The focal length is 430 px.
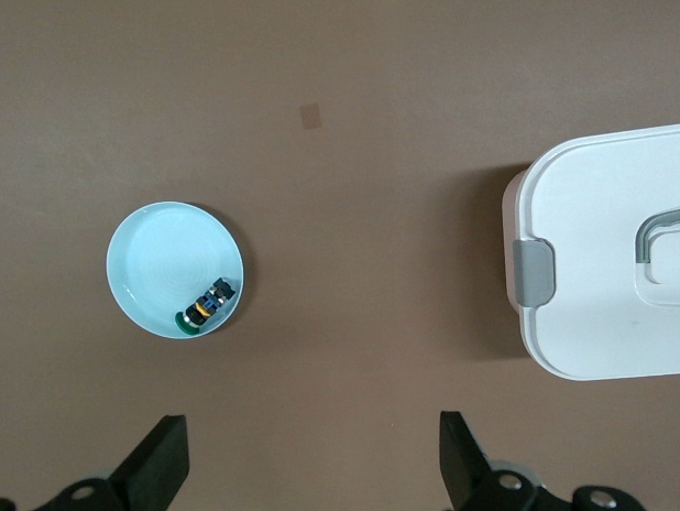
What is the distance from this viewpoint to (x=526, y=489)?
3.92 inches

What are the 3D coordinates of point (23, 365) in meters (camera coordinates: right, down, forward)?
(-0.461, 0.160, 0.618)

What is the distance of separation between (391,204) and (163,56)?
1.122ft

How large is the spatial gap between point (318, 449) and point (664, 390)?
484 mm

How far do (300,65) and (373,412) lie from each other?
0.472 m

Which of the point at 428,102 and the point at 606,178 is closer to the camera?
the point at 606,178

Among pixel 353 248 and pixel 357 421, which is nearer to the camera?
pixel 353 248

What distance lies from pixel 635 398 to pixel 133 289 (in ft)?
2.317

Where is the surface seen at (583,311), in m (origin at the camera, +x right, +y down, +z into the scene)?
(0.235, 0.054, 0.406)

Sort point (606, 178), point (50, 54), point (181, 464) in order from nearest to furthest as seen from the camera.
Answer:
1. point (181, 464)
2. point (606, 178)
3. point (50, 54)

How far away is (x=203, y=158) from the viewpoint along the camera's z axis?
0.554 m

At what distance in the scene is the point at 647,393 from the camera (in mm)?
572

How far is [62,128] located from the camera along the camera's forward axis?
0.558 metres

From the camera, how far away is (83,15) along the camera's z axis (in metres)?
0.534

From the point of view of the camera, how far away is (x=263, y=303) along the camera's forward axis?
582 mm

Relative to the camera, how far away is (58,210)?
1.893 ft

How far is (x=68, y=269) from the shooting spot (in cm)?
59.0

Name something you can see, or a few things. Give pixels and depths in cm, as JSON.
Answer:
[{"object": "box", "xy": [615, 267], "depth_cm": 39.8}, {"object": "blue plate", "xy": [165, 260], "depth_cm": 57.9}]
